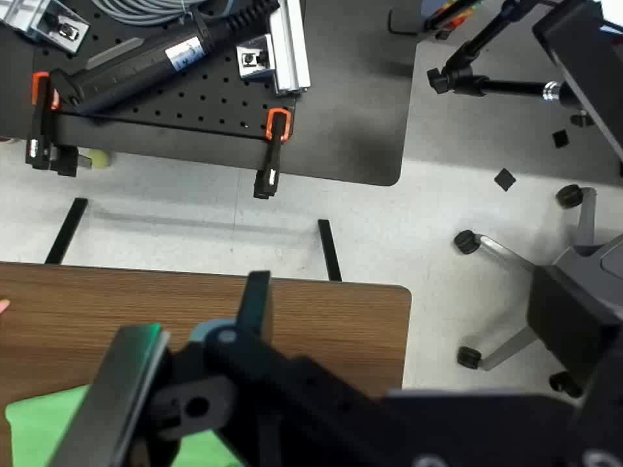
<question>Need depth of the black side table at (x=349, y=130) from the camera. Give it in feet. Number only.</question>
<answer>2.0</answer>
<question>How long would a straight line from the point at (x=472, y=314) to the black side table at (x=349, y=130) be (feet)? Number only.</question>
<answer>3.4</answer>
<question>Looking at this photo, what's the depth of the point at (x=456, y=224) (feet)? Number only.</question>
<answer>4.7</answer>
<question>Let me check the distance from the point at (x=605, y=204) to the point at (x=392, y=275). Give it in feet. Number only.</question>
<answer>2.4</answer>
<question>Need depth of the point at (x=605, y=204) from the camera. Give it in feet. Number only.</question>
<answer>4.9</answer>
